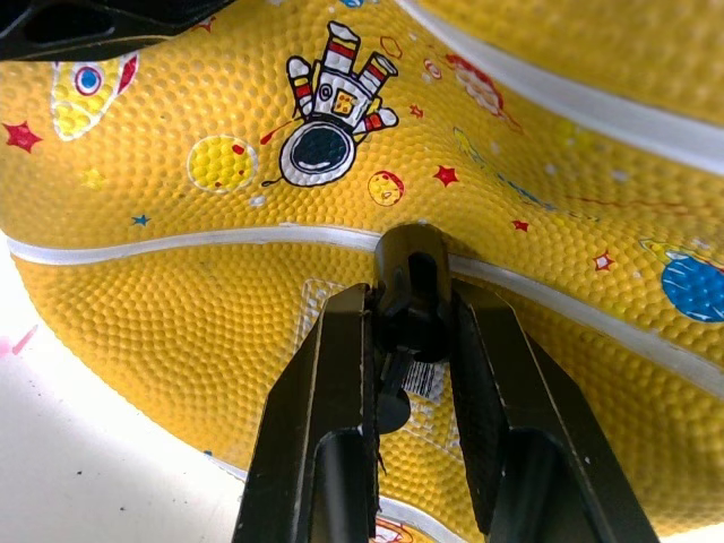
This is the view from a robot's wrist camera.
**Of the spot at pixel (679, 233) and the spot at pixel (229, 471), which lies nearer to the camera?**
The spot at pixel (679, 233).

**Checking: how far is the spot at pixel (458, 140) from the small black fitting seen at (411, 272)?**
2.7 cm.

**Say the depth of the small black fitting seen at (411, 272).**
9.1 cm.

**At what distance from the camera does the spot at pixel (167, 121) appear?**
7.7 cm.

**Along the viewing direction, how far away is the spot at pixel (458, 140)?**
8.5 cm.

